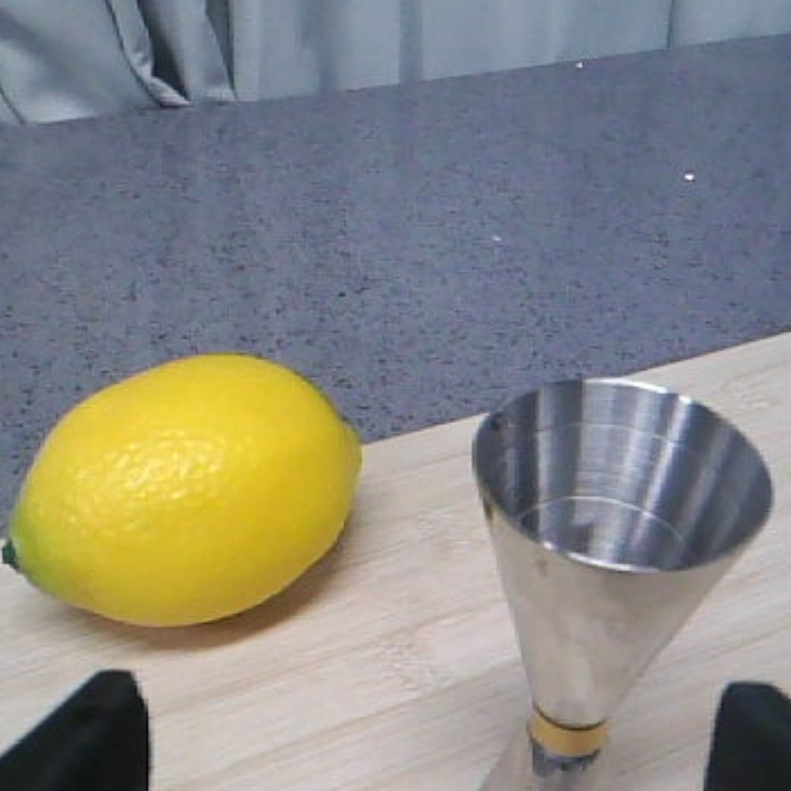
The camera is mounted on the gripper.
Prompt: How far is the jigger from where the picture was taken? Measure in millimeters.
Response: 174 mm

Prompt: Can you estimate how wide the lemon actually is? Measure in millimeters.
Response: 76 mm

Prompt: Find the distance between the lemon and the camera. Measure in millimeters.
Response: 258 mm

